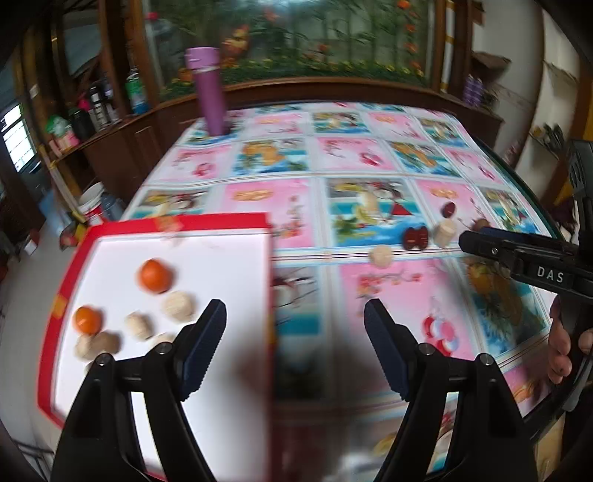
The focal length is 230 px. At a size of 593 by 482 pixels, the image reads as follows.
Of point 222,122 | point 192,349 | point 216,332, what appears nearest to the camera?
point 192,349

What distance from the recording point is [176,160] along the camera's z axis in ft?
1.22

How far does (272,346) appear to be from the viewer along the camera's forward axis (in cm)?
16.4

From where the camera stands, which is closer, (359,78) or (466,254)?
(466,254)

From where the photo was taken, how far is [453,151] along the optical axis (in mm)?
382

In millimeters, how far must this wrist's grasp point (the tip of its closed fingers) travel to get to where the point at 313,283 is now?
75

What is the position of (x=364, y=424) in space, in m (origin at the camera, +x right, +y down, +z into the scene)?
(0.050, 0.129, 0.119)

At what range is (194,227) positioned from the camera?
0.23 m

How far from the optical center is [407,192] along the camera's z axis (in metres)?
0.28

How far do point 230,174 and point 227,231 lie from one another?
0.14 m

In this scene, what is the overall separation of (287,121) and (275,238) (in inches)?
14.07

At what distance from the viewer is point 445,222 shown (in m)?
0.21

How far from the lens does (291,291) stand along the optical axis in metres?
0.20

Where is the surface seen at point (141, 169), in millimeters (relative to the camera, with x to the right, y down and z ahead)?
(-960, -471, 1149)

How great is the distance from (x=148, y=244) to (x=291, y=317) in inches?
7.35

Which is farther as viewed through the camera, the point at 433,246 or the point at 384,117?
the point at 384,117

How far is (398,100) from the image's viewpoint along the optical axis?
1.02 m

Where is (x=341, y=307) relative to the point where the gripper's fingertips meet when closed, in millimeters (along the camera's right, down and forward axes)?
(41, 19, 55)

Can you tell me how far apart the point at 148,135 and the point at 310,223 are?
4.448 ft

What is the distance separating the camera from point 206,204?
287mm

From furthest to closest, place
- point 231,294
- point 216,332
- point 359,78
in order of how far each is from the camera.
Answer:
1. point 359,78
2. point 231,294
3. point 216,332

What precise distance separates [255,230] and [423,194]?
0.23m

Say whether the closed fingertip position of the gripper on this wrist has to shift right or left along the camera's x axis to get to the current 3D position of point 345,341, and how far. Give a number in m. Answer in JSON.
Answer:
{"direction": "right", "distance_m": 0.041}

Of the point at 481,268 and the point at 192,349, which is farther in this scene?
the point at 481,268

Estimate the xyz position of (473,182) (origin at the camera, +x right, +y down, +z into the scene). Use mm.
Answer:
(322, -111, 305)

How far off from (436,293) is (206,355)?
20.2 centimetres

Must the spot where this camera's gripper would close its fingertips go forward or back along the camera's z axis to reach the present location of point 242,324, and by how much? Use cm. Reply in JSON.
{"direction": "forward", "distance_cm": 4.4}
